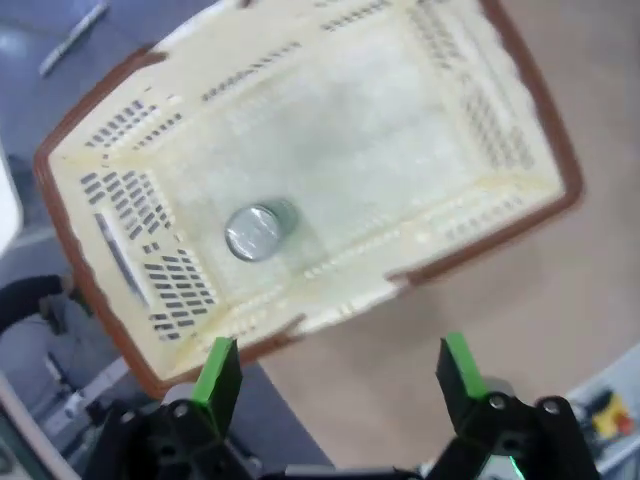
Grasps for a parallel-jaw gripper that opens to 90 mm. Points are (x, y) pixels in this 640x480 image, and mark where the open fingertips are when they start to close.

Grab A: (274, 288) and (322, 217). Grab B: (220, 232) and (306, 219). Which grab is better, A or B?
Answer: B

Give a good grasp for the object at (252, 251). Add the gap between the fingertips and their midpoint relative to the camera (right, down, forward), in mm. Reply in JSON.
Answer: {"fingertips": [[243, 196], [281, 260]], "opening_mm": 70, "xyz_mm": [-53, -17, 337]}

